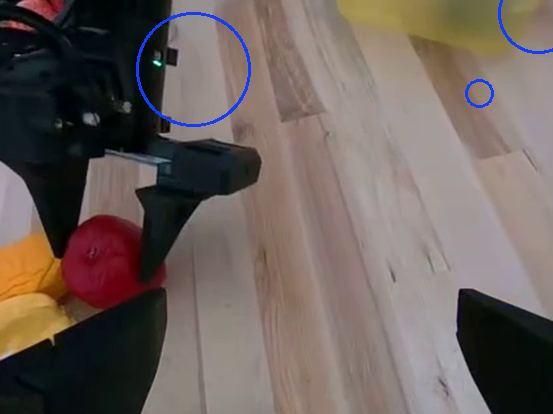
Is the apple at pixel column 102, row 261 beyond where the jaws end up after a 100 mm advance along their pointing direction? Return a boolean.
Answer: True
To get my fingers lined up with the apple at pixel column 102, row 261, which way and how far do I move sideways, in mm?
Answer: Left: 121 mm.
